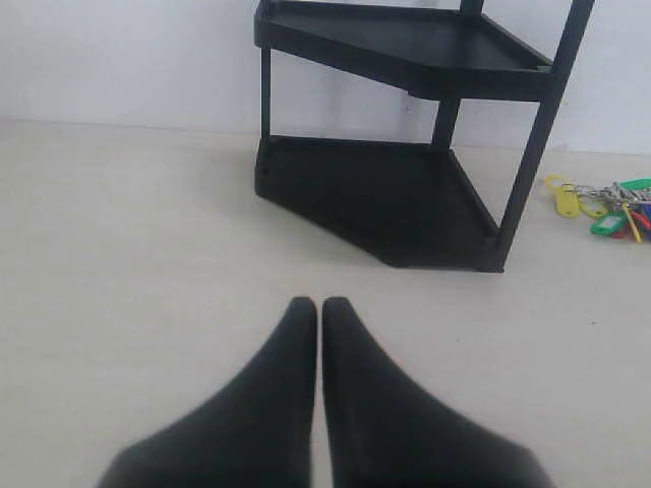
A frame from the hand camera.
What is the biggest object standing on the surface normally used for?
Holding or storing things
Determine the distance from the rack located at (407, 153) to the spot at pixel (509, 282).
approx. 250 mm
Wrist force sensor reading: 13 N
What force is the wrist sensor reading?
13 N
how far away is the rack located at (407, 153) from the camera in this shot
approx. 643 mm
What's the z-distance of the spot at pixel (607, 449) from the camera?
approx. 305 mm
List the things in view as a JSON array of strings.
["black two-level shelf", "bunch of keys with colourful tags", "pale surface", "light wall", "dark gripper fingers"]
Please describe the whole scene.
A black two-level shelf stands on a pale surface in front of a light wall. To its right is a bunch of keys with colourful tags, partly cut off by the edge of the photo. The dark fingers of the gripper show at the bottom, and nothing is between them.
